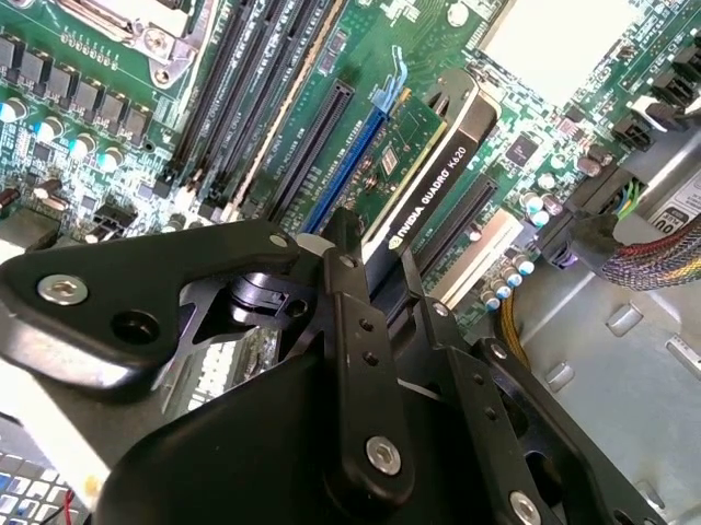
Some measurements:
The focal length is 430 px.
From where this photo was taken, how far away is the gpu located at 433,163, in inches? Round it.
5 in
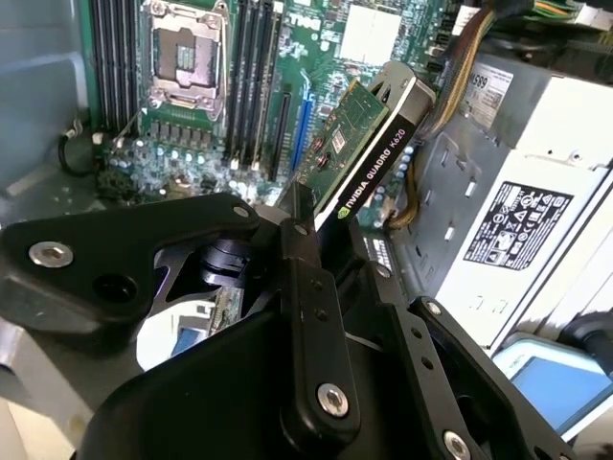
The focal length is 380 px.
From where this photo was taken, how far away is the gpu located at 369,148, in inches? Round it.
5 in
